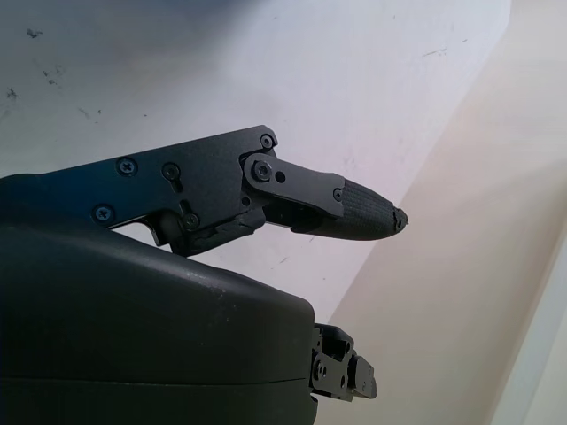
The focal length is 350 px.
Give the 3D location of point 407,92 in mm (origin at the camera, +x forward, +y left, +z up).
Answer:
(492, -165, 172)

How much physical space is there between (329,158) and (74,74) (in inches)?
10.68

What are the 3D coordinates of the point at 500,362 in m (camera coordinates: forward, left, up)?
(0.456, -0.277, -0.197)

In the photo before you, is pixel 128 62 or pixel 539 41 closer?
pixel 128 62

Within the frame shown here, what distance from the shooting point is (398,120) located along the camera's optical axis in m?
0.50

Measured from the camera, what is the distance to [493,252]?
51.5 centimetres

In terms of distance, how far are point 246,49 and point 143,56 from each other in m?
0.09

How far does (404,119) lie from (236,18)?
326 millimetres

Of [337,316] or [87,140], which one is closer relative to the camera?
[87,140]

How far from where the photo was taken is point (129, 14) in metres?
0.20

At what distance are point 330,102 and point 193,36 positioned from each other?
178 millimetres

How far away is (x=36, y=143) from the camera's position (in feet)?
0.61

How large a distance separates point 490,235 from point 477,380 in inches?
8.15

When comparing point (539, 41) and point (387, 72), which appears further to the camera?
point (539, 41)

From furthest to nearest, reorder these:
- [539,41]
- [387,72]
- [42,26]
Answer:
[539,41] → [387,72] → [42,26]

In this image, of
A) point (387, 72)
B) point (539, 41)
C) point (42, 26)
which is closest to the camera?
point (42, 26)

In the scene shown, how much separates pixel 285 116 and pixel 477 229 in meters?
0.38

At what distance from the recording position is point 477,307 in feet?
1.62

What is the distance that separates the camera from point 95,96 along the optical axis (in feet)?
0.66

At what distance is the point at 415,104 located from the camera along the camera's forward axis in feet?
1.71

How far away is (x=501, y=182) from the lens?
1.803ft

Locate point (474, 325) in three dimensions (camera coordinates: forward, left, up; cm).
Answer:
(48.7, -25.9, -15.8)

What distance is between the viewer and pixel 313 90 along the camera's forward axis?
1.149 ft
